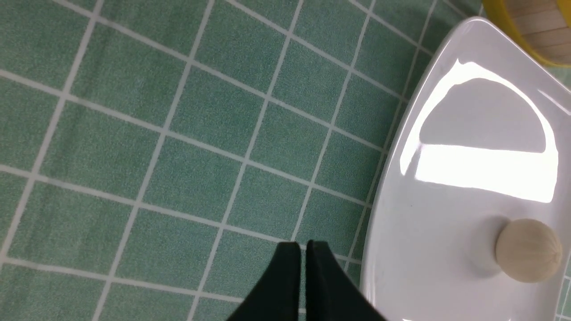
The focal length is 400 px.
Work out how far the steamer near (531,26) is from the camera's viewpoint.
about 29.9 centimetres
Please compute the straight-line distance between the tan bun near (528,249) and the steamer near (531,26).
about 16.9 centimetres
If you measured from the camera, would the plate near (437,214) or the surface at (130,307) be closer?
the surface at (130,307)
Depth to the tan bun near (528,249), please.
about 31.5 centimetres
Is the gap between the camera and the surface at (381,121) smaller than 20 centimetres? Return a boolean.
false
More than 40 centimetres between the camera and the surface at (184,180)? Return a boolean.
false
